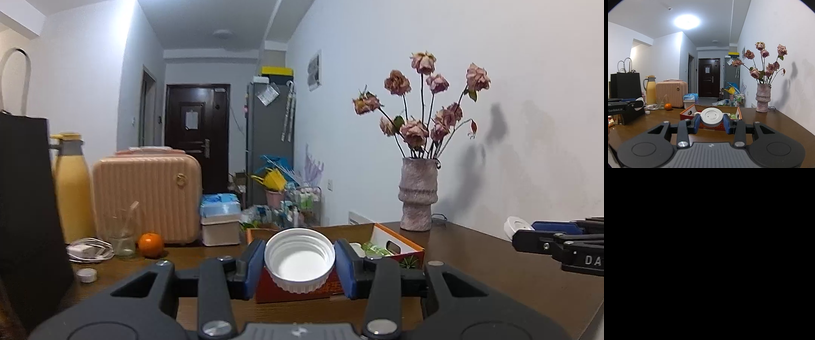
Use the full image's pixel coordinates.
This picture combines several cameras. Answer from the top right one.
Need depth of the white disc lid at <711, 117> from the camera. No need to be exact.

roughly 6 inches

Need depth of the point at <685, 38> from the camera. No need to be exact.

roughly 125 inches

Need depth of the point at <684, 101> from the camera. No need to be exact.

roughly 31 inches

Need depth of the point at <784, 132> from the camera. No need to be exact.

roughly 15 inches

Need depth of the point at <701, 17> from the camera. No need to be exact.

roughly 78 inches

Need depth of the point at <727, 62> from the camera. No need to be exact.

roughly 127 inches

